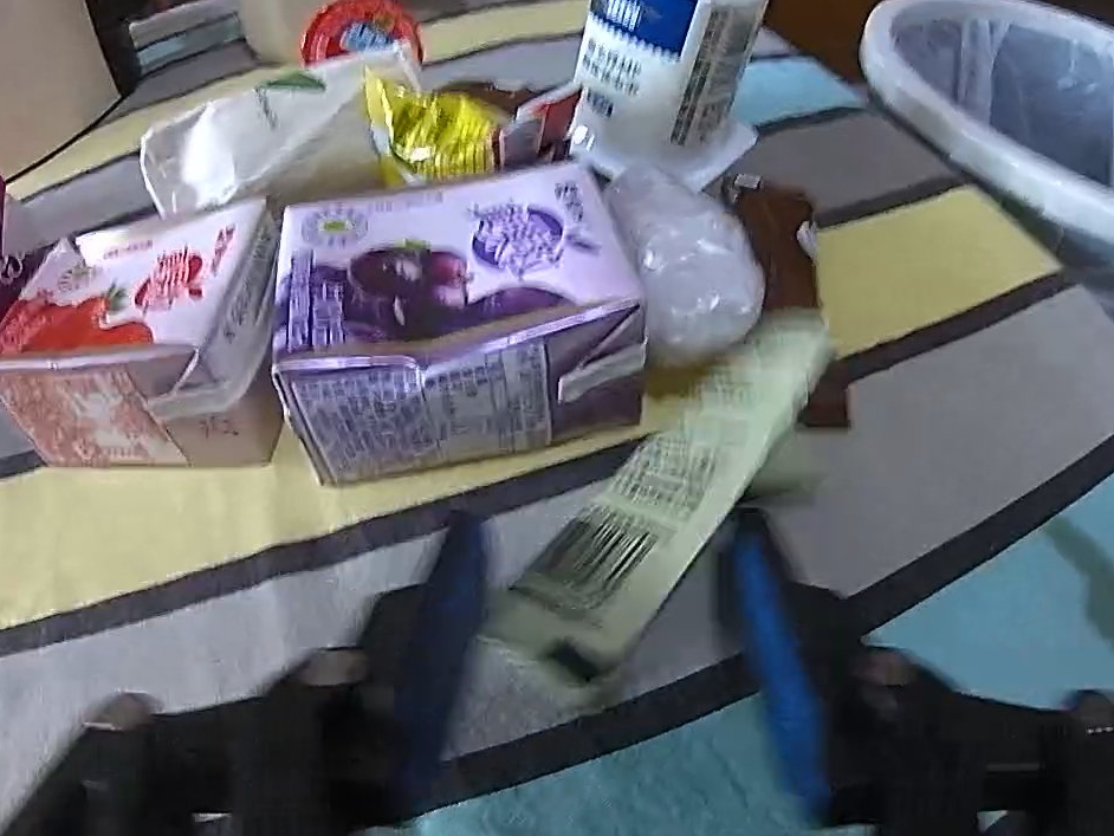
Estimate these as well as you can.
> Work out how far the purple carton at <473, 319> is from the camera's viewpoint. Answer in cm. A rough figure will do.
Approximately 13 cm.
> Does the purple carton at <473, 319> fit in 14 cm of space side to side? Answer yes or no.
Yes.
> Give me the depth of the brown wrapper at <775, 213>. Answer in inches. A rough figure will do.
It's about 8 in away.
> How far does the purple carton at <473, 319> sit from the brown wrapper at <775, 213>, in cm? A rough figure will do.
Estimated: 10 cm.
